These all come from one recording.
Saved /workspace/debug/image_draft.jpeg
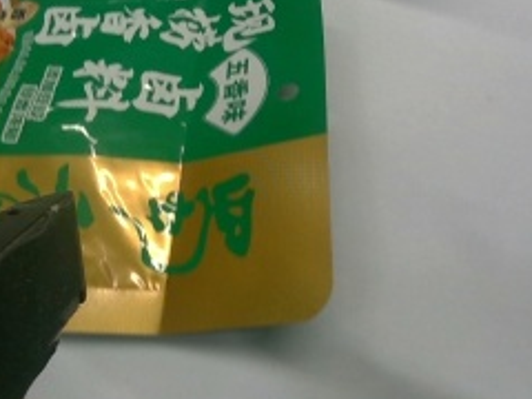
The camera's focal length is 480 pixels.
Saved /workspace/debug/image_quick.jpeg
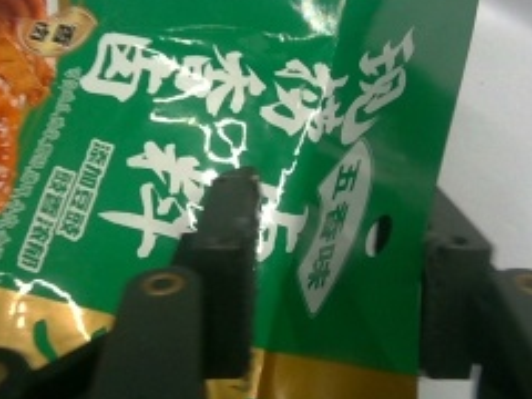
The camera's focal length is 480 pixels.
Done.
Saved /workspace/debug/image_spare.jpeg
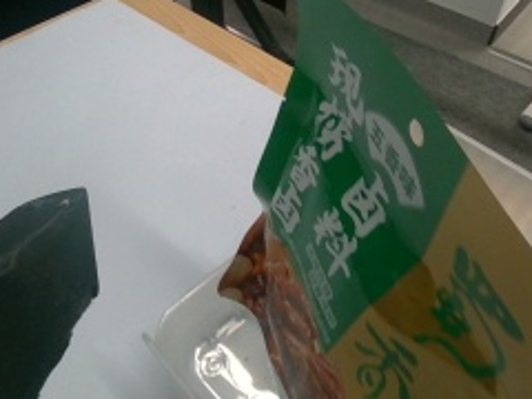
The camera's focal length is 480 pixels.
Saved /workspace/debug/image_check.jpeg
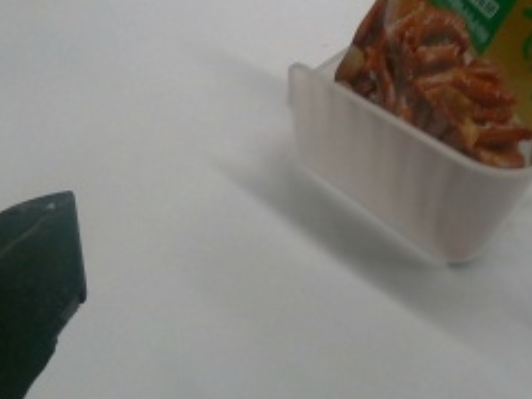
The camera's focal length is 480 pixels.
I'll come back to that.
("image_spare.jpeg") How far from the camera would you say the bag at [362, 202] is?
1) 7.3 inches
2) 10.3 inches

1

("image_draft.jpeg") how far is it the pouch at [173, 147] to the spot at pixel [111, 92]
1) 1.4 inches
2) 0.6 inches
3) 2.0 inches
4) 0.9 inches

1

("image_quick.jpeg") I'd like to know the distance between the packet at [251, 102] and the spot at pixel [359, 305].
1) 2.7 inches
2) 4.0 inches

1

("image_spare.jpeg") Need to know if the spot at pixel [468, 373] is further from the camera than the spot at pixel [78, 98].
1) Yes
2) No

2

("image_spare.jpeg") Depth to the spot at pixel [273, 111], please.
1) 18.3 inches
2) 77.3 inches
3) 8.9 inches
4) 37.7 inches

1

